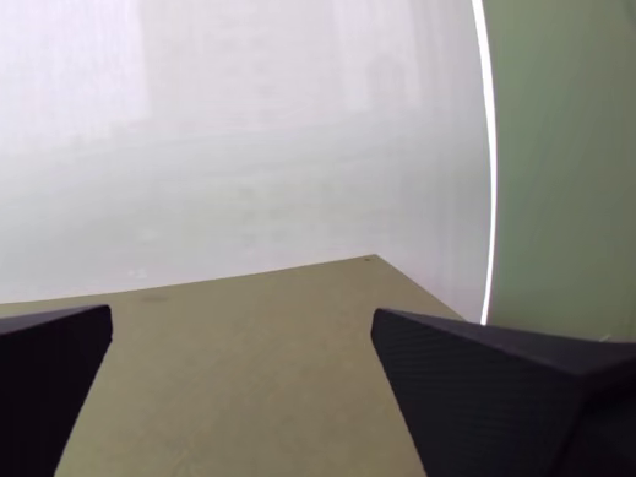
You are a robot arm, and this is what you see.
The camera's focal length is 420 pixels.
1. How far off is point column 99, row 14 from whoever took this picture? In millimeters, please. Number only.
454
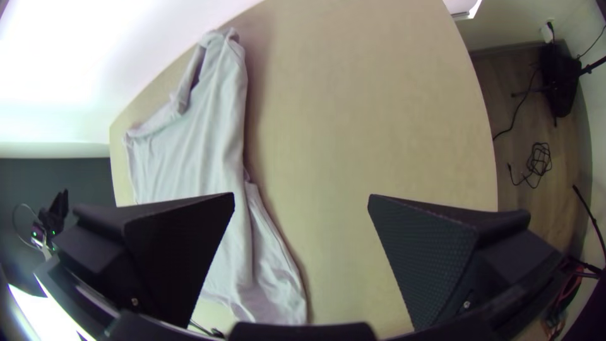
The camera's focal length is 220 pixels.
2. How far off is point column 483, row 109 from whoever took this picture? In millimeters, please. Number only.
189
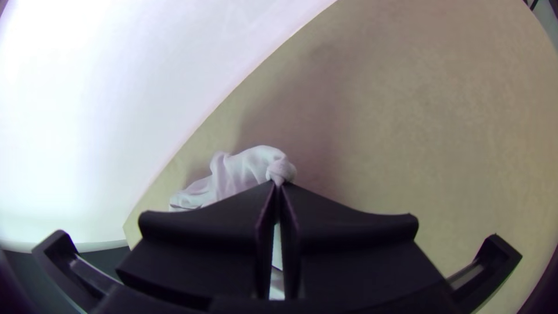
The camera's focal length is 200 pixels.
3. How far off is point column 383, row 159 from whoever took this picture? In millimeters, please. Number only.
156
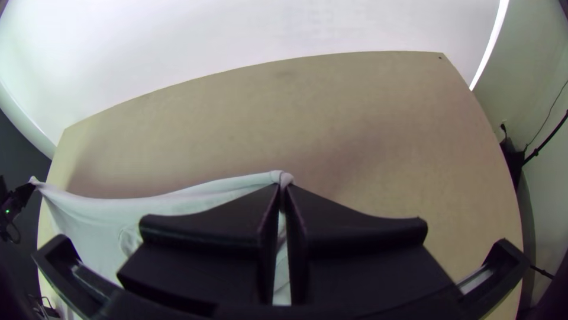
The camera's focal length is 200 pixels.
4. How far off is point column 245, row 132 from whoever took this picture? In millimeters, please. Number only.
255
